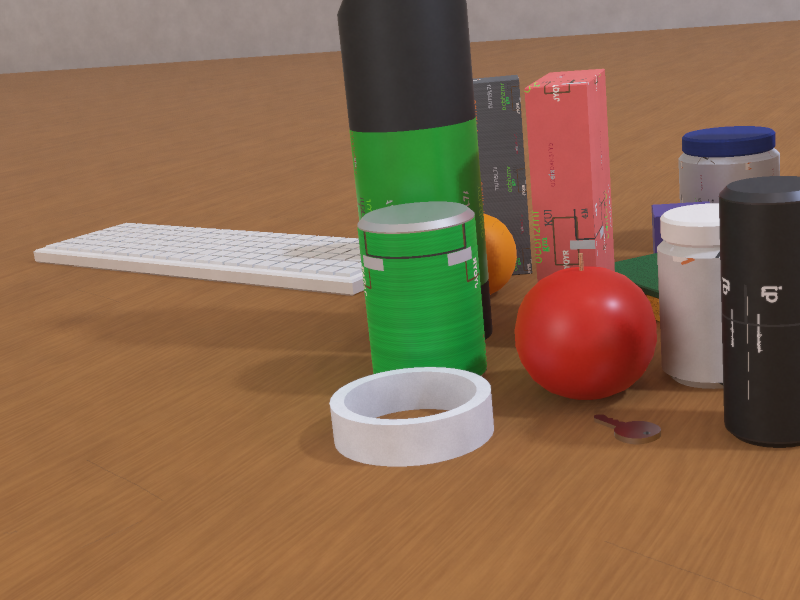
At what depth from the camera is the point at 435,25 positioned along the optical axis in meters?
0.751

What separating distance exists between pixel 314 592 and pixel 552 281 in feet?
0.836

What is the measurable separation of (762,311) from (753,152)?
41.8cm

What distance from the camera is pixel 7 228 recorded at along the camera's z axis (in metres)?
1.446

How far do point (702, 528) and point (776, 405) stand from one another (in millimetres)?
98

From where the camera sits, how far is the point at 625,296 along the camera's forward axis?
0.662 metres

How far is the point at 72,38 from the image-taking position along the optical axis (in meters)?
5.210

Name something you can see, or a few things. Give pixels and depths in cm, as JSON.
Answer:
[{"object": "keyboard", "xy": [218, 256], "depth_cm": 109.4}]

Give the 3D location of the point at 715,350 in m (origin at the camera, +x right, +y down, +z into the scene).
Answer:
(0.184, 0.029, 0.677)

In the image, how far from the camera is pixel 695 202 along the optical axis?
973 millimetres

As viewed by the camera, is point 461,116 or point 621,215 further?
point 621,215

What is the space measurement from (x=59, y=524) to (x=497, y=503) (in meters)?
0.225

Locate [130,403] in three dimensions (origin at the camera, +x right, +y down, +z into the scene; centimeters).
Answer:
(-17.8, 6.8, 76.6)

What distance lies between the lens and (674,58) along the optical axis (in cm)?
282.3

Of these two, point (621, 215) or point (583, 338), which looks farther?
point (621, 215)

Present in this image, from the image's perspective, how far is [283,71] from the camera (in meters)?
3.735

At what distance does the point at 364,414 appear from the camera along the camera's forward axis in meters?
0.691

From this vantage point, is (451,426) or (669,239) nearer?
(451,426)
